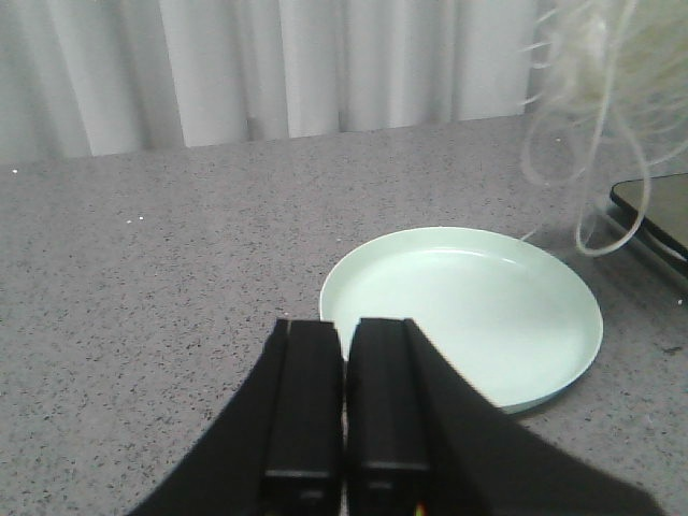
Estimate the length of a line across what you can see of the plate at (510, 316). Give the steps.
Real size ≈ 18.3 cm
Edge pixels: (335, 266), (596, 353)
Apparent size = sqrt((596 - 335)^2 + (353 - 266)^2) = 275 px
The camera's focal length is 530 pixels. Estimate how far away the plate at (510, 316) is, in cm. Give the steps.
Depth = focal length * real size / apparent size = 530 * 18.3 / 275 = 35.3 cm
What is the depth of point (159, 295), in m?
0.414
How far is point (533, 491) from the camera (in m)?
0.061
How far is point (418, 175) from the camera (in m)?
0.570
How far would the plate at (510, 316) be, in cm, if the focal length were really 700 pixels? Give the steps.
Depth = focal length * real size / apparent size = 700 * 18.3 / 275 = 46.6 cm
